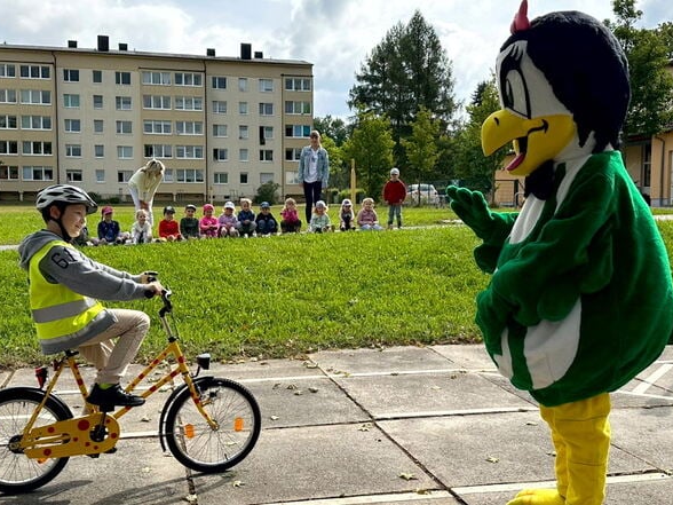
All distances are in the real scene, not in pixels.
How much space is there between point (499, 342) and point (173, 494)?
8.49 feet

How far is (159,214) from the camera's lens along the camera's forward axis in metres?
31.2

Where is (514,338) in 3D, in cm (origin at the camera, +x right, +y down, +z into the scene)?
(76, 37, 312)

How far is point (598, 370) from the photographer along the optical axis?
3.08 metres

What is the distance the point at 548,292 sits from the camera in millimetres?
2939

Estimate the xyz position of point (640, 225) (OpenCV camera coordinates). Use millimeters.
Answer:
(1306, -118, 3150)

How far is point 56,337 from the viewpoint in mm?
4514

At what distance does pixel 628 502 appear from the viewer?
449cm

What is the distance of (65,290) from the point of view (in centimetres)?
456

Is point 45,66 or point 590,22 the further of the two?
point 45,66

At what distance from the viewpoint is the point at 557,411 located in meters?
3.31

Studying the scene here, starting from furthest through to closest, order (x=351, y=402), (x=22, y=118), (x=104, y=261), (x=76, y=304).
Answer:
(x=22, y=118)
(x=104, y=261)
(x=351, y=402)
(x=76, y=304)

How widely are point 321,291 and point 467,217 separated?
747 cm

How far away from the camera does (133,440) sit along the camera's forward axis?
18.4 feet

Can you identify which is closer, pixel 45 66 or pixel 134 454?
pixel 134 454

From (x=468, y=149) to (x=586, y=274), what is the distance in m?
46.8

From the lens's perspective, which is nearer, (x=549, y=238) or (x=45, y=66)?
(x=549, y=238)

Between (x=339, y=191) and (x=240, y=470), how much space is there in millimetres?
57250

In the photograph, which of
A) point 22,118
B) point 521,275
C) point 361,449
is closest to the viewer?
point 521,275

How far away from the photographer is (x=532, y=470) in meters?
5.00

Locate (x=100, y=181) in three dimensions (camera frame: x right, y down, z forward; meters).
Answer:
(-23.02, -6.91, 69.20)

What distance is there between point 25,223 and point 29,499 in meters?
21.4

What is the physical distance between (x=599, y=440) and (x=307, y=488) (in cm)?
209
